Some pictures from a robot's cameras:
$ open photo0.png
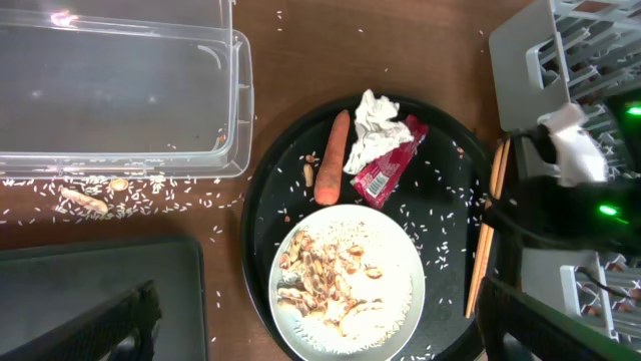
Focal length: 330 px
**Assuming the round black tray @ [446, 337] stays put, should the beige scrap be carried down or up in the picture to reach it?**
Down

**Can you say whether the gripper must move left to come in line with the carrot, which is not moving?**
No

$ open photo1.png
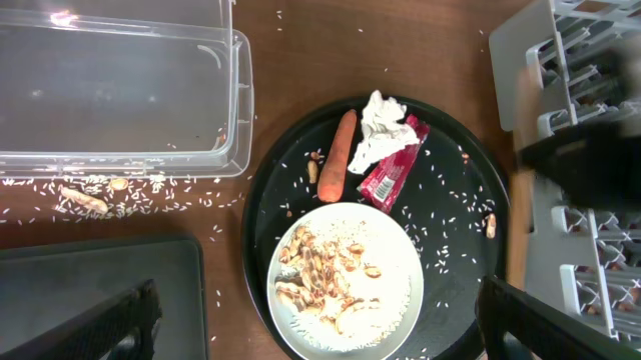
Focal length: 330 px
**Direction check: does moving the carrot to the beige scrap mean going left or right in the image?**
Left

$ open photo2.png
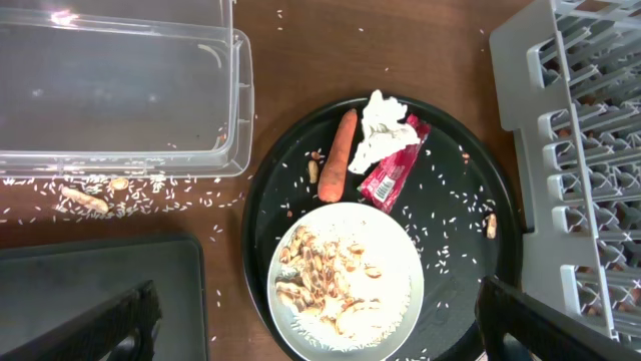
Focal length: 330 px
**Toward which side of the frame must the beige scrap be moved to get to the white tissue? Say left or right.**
Right

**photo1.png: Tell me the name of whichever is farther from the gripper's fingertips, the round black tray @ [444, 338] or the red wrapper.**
The round black tray

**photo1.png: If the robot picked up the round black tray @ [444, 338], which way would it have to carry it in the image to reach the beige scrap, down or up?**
Up

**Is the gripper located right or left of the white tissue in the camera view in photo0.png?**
Left

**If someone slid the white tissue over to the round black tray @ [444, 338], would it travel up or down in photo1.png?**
Down

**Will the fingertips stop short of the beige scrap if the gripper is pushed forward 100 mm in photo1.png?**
Yes

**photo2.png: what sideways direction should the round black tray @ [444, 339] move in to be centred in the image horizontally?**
Left

